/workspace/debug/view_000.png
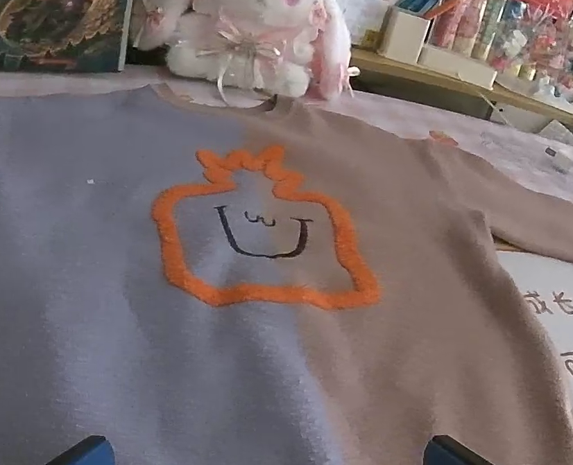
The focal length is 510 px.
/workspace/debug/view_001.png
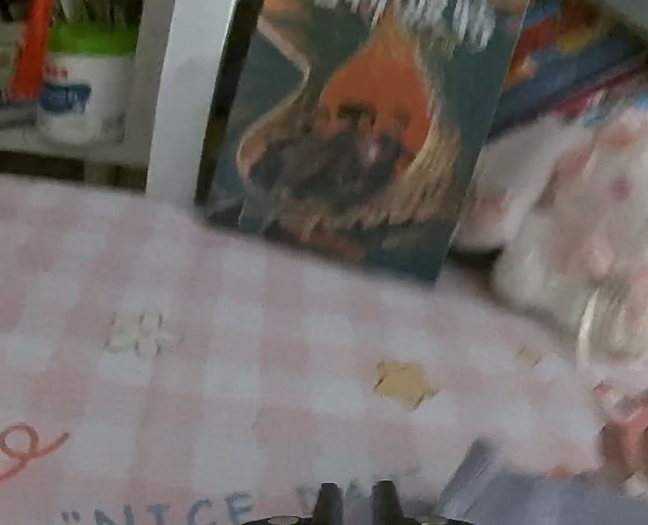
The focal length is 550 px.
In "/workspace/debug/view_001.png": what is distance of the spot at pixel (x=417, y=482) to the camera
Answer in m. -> approx. 0.231 meters
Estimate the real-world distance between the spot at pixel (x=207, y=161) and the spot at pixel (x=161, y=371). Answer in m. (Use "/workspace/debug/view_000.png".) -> approx. 0.207 meters
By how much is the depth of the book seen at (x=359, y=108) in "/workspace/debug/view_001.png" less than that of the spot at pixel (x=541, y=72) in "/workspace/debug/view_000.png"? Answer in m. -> 0.404 meters
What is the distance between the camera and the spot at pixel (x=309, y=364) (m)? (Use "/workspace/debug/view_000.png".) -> approx. 0.257 meters
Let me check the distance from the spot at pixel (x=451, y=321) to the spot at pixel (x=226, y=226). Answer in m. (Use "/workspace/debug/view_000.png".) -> approx. 0.157 meters
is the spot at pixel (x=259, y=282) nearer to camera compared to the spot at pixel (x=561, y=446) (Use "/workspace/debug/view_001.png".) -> nope
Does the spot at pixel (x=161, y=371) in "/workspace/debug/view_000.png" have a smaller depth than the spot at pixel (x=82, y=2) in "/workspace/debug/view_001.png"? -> yep
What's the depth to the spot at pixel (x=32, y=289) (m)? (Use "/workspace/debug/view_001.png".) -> approx. 0.277 meters
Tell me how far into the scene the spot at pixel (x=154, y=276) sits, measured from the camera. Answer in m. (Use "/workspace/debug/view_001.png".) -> approx. 0.314 meters
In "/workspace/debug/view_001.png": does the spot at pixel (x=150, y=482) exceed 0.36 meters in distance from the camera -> nope
